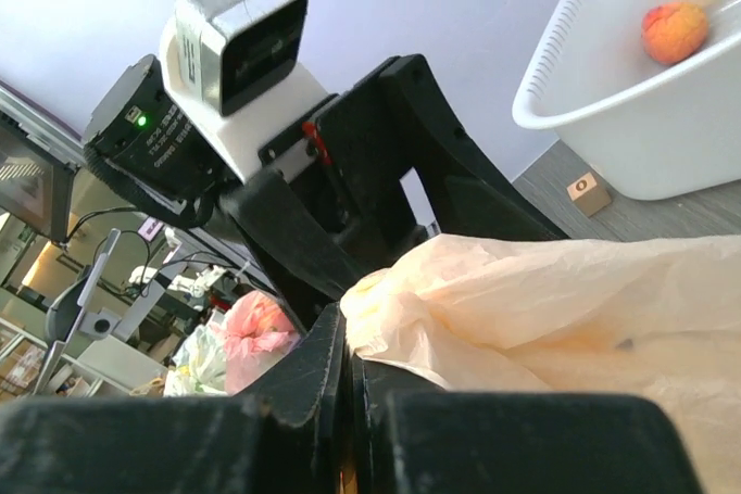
Query: Scanning this image left to right, as in English, would you reach the bag located at column 666, row 319 after or before the centre?
Result: after
Query: As a diptych made by cutting this image in two, which panel shows the part of the bag located at column 666, row 319, left or right?
Result: right
